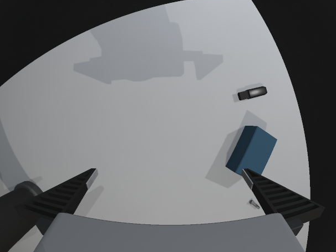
Tell which is farther away: the block @ (252, 150) or the bolt @ (254, 204).
the bolt

The point at (174, 149) is how far from the camera?
9.8 inches

Can you measure the point at (242, 157) to the block @ (252, 150)?
0.6 inches

